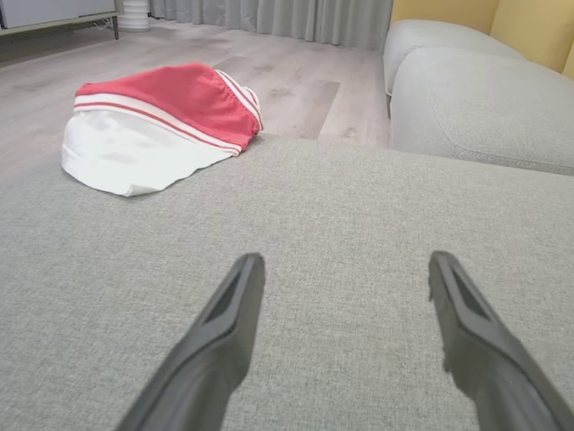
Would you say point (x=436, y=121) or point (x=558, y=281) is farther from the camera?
Point (x=436, y=121).

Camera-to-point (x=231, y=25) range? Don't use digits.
Three hundred seventy-five centimetres.

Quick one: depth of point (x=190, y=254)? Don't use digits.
Twenty-eight centimetres.

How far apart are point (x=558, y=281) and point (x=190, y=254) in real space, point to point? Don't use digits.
Twenty-five centimetres.

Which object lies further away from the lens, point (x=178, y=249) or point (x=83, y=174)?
Point (x=83, y=174).

